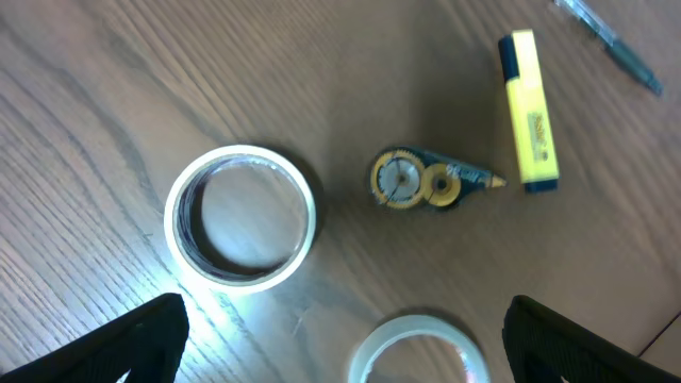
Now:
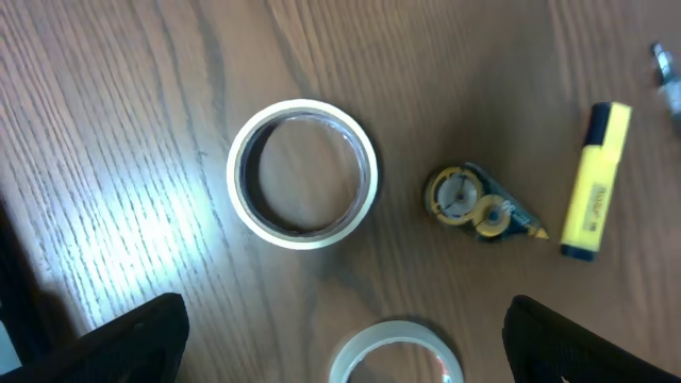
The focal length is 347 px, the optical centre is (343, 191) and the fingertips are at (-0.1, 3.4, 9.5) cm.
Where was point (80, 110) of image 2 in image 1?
[20, 240]
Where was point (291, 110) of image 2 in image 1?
[206, 164]
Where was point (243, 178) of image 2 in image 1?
[191, 242]
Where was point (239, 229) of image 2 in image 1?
[209, 291]
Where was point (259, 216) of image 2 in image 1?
[219, 273]
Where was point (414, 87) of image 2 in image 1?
[319, 96]
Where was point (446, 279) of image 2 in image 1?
[424, 261]
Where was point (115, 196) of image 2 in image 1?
[82, 306]
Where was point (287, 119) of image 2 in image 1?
[213, 173]
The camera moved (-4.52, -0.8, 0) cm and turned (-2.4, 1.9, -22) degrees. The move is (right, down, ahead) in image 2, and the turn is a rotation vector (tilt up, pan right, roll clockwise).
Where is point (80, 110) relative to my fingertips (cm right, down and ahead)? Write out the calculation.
Match in image 1: (20, 240)
Lens distortion: small
With the camera's turn undone = (20, 240) rotated by (2.4, -1.9, 22) degrees = (5, 96)
Shift in x = 5 - 80 = -75 px
Pixels from centre = 5 - 343 = -338 px
Depth = (focal length × move right - pixels from centre × move ahead) / shift = (347 × (-4.52) - (-338) × 0) / (-75) = (-1568.44 - 0) / (-75) = -1568.44 / (-75) = 20.9 cm
Right of the camera ≈ -16.1 cm
Down from the camera ≈ -5.0 cm
From the fingertips = (right, down, depth) - fingertips = (-16.1, -5.0, 20.9) - (-0.1, 3.4, 9.5) = (-16.0, -8.4, 11.4) cm
Would the fingertips close on that exact spot? no
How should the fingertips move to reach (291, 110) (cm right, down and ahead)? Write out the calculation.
Match in image 1: (206, 164)
Lens distortion: small
With the camera's turn undone = (206, 164) rotated by (2.4, -1.9, 22) degrees = (215, 97)
Shift in x = 215 - 291 = -76 px
Pixels from centre = 215 - 343 = -128 px
Depth = (focal length × move right - pixels from centre × move ahead) / shift = (347 × (-4.52) - (-128) × 0) / (-76) = (-1568.44 - 0) / (-76) = -1568.44 / (-76) = 20.6 cm
Right of the camera = (x - centre x) × depth / focal length = (291 - 343) × 20.6 / 347 = -3.1 cm
Down from the camera = (y - centre y) × depth / focal length = (110 - 191) × 20.6 / 347 = -4.8 cm
From the fingertips = (right, down, depth) - fingertips = (-3.1, -4.8, 20.6) - (-0.1, 3.4, 9.5) = (-3.0, -8.2, 11.1) cm
Would the fingertips close on that exact spot? no
